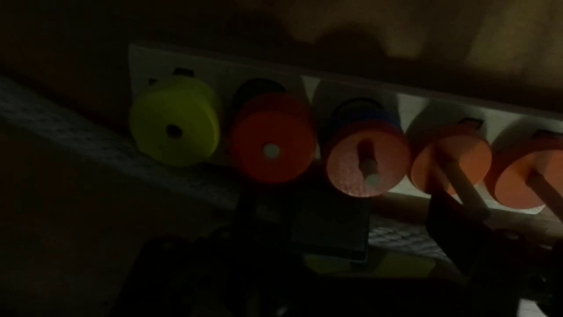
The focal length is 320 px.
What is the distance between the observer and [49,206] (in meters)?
0.201

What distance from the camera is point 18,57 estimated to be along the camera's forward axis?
15.0 cm

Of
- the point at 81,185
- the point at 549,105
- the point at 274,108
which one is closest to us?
the point at 274,108

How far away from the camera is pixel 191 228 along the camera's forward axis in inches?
8.12

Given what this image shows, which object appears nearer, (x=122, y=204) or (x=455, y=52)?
(x=455, y=52)

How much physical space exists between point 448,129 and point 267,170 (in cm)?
8.1

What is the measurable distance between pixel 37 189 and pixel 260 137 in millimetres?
153

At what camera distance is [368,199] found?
0.163 meters

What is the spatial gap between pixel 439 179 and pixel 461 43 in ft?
0.196

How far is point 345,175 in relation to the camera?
0.140m

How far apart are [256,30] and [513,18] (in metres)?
0.106

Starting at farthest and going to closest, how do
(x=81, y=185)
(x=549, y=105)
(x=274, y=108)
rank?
(x=81, y=185) → (x=549, y=105) → (x=274, y=108)

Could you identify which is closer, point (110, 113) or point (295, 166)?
point (295, 166)

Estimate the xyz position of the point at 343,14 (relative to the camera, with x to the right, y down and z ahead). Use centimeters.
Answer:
(2.5, -6.0, 13.3)

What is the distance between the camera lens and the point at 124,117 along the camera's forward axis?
0.164 metres

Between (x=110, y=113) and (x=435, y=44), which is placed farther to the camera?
(x=110, y=113)

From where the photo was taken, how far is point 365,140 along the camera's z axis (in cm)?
13.0

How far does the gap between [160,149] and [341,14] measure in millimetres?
95

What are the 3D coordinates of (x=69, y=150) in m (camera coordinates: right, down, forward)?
(-0.117, -0.005, 0.176)

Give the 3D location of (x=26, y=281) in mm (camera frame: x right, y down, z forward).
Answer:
(-196, 92, 247)

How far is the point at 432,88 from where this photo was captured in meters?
0.148

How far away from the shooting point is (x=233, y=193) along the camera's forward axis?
17.5 centimetres

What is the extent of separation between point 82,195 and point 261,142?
0.431ft
